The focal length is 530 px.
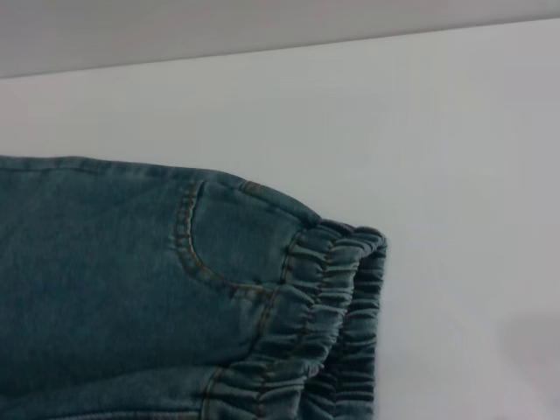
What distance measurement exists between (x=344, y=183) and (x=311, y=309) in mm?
102

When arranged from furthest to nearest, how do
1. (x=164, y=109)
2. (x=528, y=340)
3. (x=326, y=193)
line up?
(x=164, y=109) → (x=326, y=193) → (x=528, y=340)

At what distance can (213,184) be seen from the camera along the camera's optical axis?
351 mm

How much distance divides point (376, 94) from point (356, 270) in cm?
16.2

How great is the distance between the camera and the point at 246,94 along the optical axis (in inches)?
16.34

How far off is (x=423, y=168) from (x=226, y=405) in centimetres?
19.4

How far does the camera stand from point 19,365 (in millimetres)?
309

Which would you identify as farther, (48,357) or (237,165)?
(237,165)

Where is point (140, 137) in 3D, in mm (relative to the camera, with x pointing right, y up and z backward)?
(-111, 57, -408)

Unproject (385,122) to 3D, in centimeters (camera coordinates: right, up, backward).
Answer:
(7.1, 6.3, -37.5)

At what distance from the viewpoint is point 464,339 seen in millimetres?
280

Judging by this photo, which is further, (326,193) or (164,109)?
(164,109)

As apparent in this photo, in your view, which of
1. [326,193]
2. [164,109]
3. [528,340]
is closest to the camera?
[528,340]

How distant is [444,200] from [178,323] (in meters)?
0.176

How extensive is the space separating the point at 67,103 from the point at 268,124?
17.8 centimetres

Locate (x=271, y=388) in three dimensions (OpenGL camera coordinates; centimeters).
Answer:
(-0.6, -8.2, -24.8)

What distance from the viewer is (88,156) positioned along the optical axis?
40.5 centimetres

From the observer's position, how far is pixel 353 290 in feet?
0.976

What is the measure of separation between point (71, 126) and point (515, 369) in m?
0.360

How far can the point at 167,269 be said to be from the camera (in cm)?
32.5

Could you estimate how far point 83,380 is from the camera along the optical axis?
0.296 m

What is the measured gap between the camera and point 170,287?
0.318 metres

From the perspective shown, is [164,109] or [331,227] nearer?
[331,227]
